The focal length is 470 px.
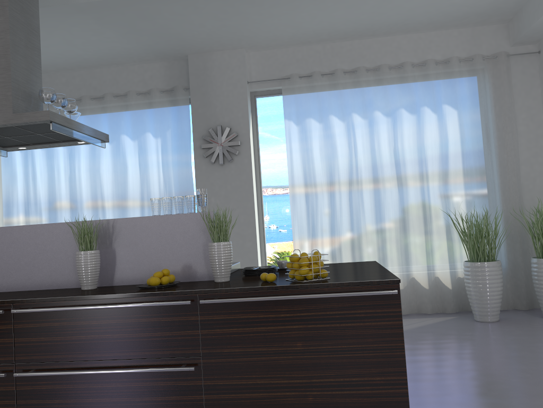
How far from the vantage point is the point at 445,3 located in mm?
5185

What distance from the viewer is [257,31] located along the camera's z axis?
556 cm

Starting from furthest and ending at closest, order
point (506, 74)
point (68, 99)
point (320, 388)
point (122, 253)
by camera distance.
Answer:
point (506, 74) > point (68, 99) > point (122, 253) > point (320, 388)

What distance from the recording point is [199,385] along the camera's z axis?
2563 mm

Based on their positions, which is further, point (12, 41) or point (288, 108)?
point (288, 108)

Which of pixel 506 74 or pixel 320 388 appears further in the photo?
pixel 506 74

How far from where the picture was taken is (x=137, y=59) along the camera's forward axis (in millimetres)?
6203

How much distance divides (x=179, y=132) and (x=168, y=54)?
101 centimetres

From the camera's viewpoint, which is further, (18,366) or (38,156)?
(38,156)

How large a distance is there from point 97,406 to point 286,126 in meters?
4.20

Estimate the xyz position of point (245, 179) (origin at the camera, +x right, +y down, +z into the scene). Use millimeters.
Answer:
(-334, -314, 5986)

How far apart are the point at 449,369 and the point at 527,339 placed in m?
1.19

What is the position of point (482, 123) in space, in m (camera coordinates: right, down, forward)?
(2.57, -0.98, 5.72)

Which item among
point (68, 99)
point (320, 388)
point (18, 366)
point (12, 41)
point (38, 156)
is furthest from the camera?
point (38, 156)

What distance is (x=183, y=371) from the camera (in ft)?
8.31

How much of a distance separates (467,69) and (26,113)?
497 cm

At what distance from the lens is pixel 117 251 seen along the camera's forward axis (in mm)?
3144

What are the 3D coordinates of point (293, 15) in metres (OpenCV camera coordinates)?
(0.24, -2.09, 5.21)

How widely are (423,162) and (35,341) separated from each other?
4.68m

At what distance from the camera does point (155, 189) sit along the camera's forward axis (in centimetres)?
620

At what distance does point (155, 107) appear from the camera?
6208mm

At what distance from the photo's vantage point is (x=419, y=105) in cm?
586

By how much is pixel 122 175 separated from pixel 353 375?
469cm
